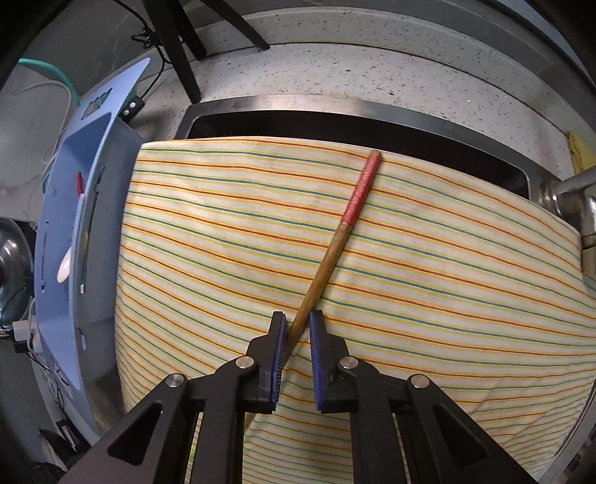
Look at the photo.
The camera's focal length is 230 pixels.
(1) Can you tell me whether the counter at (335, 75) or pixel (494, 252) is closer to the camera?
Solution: Should be pixel (494, 252).
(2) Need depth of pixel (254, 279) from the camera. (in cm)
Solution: That's 13.0 cm.
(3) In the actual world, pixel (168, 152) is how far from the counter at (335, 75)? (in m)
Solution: ~0.164 m
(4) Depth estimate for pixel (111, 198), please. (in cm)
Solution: Close to 14.0 cm.
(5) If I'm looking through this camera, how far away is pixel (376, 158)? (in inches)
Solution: 4.5 in from the camera.
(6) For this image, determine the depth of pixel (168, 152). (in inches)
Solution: I'd say 5.6 in.
